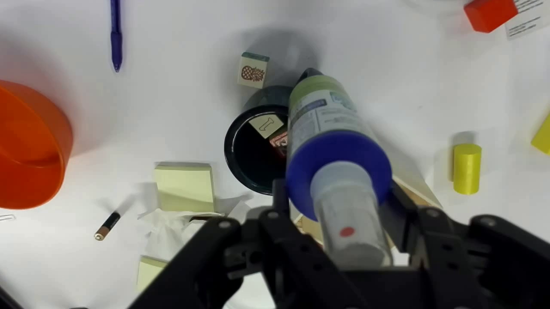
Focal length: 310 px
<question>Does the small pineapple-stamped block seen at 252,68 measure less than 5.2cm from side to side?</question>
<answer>Yes.</answer>
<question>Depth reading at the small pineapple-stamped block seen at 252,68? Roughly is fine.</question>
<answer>34cm.</answer>
